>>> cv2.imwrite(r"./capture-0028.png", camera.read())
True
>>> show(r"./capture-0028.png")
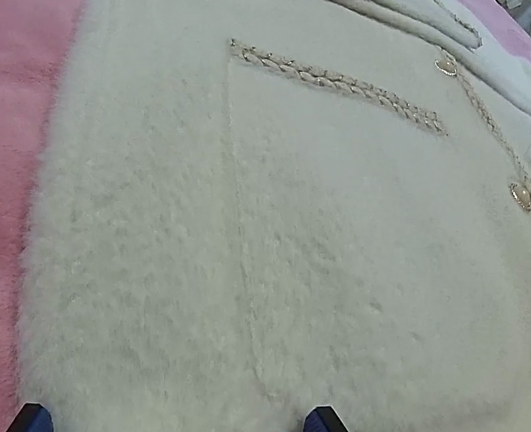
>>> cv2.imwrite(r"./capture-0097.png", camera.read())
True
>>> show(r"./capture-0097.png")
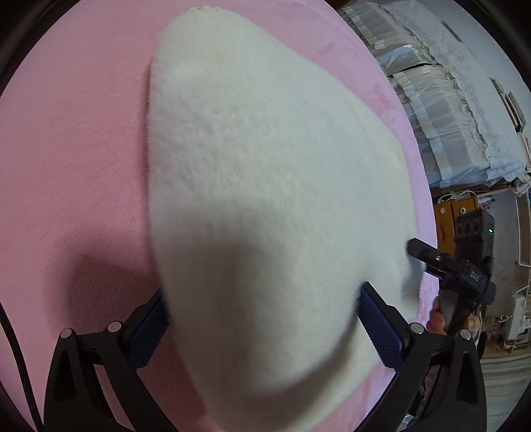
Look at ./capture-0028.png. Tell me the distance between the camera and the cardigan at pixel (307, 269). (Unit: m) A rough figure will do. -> 0.13m.
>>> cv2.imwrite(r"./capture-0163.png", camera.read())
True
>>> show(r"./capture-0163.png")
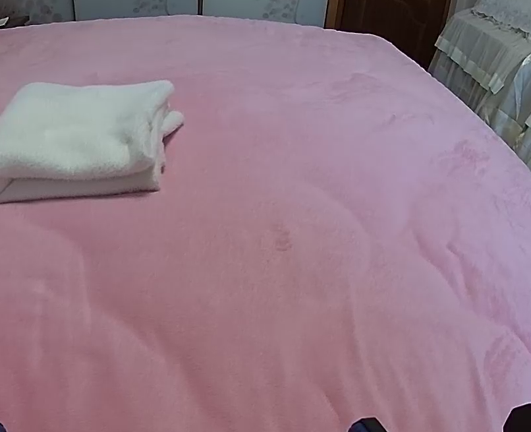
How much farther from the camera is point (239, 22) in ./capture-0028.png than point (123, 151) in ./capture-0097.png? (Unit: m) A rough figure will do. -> 0.09m.
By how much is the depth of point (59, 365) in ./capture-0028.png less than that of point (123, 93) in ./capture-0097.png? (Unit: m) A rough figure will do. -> 0.04m.
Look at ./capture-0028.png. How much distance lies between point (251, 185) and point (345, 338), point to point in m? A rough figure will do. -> 0.06m.
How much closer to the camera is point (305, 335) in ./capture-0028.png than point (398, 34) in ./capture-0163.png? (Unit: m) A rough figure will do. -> 2.69m.
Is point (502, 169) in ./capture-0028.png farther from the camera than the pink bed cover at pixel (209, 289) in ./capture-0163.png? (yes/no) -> No.
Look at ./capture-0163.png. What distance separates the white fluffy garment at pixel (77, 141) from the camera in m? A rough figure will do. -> 0.57m.
